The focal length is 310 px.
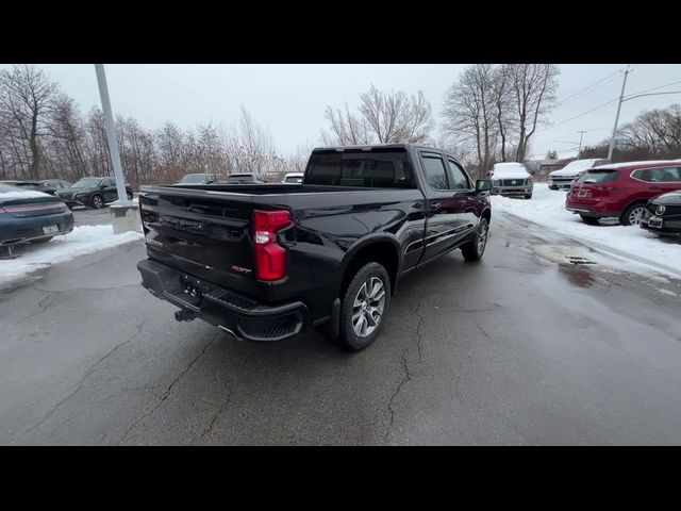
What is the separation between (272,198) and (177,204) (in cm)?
112

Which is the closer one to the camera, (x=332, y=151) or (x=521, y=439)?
(x=521, y=439)

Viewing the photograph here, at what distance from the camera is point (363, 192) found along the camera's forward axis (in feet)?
9.80

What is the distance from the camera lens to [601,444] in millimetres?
2053

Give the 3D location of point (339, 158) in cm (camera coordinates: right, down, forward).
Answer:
(-1, -137, 437)

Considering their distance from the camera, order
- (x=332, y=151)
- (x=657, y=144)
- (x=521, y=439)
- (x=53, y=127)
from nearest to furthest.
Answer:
(x=521, y=439) < (x=332, y=151) < (x=53, y=127) < (x=657, y=144)

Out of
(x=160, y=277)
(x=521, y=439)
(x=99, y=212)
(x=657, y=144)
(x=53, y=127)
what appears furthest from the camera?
(x=657, y=144)

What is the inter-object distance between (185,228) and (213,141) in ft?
91.0

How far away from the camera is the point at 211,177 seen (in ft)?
60.2

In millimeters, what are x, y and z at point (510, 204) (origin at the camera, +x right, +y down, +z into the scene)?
(8957, -2668, 16391)

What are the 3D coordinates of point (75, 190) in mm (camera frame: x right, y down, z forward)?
(-13811, -3404, 16156)

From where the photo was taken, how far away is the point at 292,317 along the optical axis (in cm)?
238

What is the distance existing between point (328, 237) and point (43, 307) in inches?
175

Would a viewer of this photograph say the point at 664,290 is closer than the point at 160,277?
No

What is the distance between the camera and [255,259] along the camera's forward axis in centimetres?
217

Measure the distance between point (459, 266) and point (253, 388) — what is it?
4.70 metres

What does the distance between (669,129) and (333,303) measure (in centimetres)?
6762

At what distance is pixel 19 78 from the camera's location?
97.5 ft

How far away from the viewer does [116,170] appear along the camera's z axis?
910 centimetres

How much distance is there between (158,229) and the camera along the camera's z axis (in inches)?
120

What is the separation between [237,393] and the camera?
2574 millimetres

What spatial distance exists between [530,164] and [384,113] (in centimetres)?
2121

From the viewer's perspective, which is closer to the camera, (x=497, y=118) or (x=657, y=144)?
(x=497, y=118)
